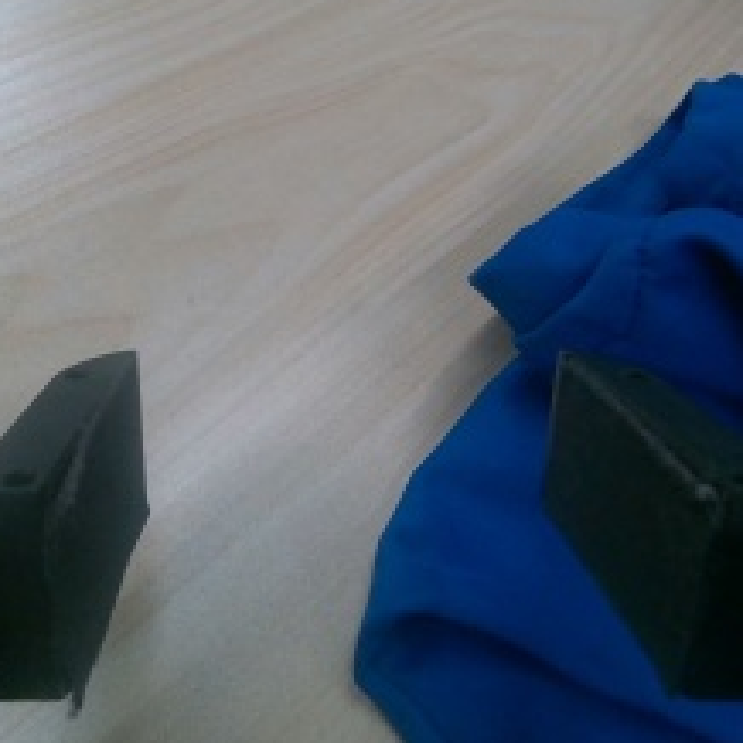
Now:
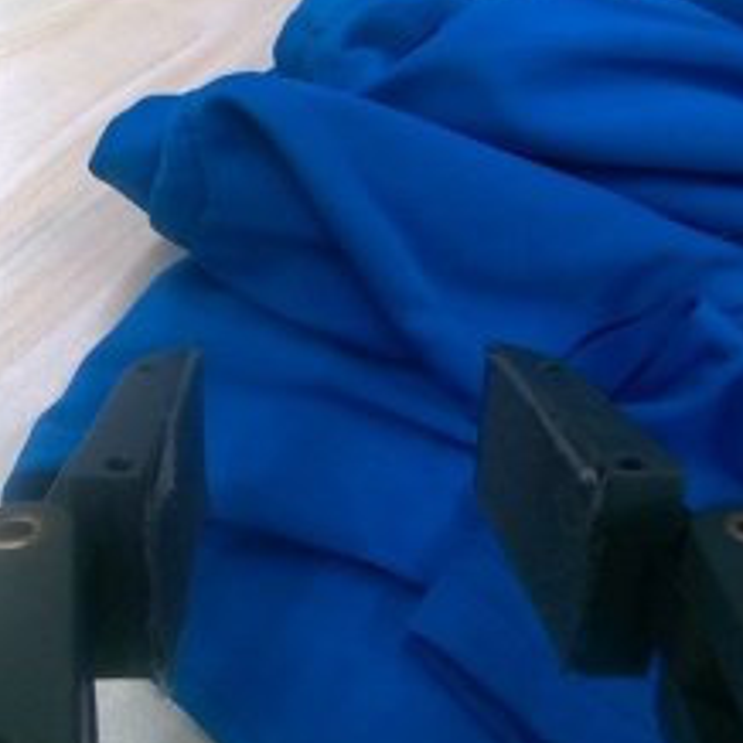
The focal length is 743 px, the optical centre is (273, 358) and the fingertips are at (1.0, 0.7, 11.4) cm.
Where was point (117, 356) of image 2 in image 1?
[448, 473]
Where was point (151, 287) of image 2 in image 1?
[481, 397]
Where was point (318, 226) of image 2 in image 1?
out of view
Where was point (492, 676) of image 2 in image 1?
out of view
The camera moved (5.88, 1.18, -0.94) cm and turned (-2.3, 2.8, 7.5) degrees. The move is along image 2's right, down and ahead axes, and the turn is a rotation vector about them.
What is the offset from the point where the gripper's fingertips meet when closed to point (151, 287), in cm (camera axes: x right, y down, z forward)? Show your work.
In image 1: (481, 397)
Lens distortion: small
Without the rotation = (481, 397) rotated by (2.3, -2.8, -7.5) degrees = (444, 342)
Parallax in x = 444 - 151 = 293 px
Pixels from centre = 444 - 273 = 171 px
Depth = (focal length * move right - pixels from centre * move ahead) / parallax = (743 * 5.88 - 171 * (-0.94)) / 293 = (4368.84 - (-160.74)) / 293 = 4529.58 / 293 = 15.5 cm
Right of the camera = (x - centre x) * depth / focal length = (151 - 273) * 15.5 / 743 = -2.5 cm
Down from the camera = (y - centre y) * depth / focal length = (287 - 358) * 15.5 / 743 = -1.5 cm
From the fingertips = (right, down, depth) - fingertips = (-2.5, -1.5, 15.5) - (1.0, 0.7, 11.4) = (-3.5, -2.2, 4.1) cm
Would the fingertips close on that exact spot? no
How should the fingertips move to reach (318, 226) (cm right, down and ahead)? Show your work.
In image 1: out of view, so can't triangulate
Depth by eye: about 12.4 cm
Right of the camera = (x - centre x) * depth / focal length = (318 - 273) * 12.4 / 743 = 0.8 cm
Down from the camera = (y - centre y) * depth / focal length = (226 - 358) * 12.4 / 743 = -2.2 cm
From the fingertips = (right, down, depth) - fingertips = (0.8, -2.2, 12.4) - (1.0, 0.7, 11.4) = (-0.2, -2.9, 1.0) cm
Would the fingertips close on that exact spot? no
